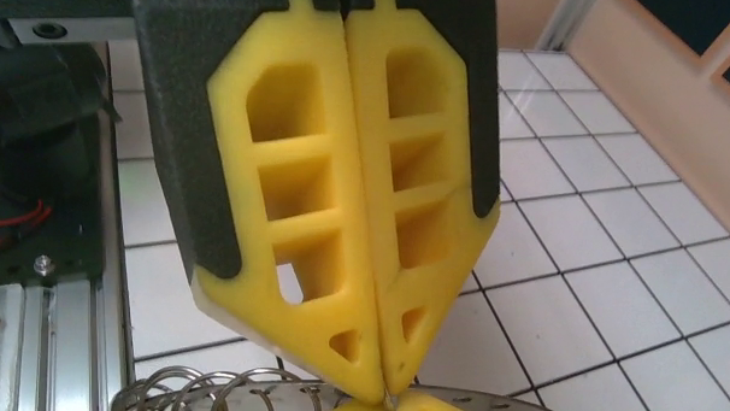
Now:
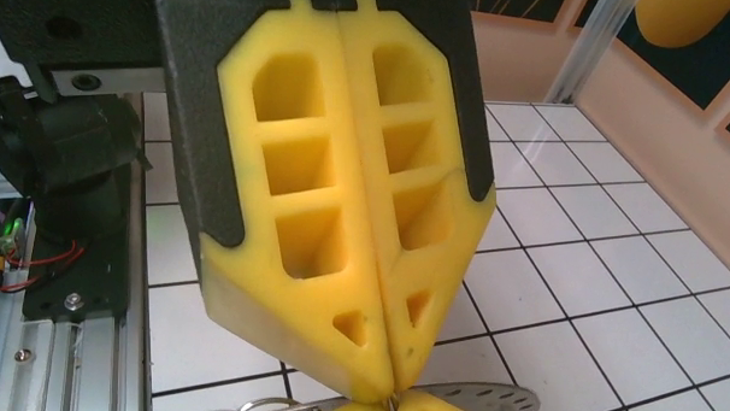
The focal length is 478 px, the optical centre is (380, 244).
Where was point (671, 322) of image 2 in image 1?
[662, 275]
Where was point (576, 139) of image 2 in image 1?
[568, 88]
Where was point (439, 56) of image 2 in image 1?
moved
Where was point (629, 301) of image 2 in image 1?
[621, 255]
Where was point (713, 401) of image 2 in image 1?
[701, 352]
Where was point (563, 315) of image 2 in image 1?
[555, 269]
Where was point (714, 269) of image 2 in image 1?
[704, 221]
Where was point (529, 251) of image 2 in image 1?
[521, 205]
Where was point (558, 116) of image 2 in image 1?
[549, 64]
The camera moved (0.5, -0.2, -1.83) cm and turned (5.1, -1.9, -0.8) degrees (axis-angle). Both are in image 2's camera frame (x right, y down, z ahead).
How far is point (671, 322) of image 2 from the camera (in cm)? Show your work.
In image 1: (662, 275)
Lens distortion: small
Corrected for the turn = (662, 275) rotated by (-5.1, 1.9, 0.8) degrees = (686, 323)
Disparity in x = 686 - 671 = 15 px
Pixels from centre = 686 - 380 = 306 px
Depth = (focal length × move right - pixels from centre × move ahead) / disparity = (478 × 0.5 - 306 × (-1.83)) / 15 = (239 - (-559.98)) / 15 = 798.98 / 15 = 53.3 cm
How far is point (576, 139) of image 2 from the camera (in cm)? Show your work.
In image 1: (568, 88)
Lens distortion: small
Corrected for the turn = (568, 88) rotated by (-5.1, 1.9, 0.8) degrees = (584, 135)
Disparity in x = 584 - 576 = 8 px, too small to triangulate
Depth by eye ≈ 76.7 cm
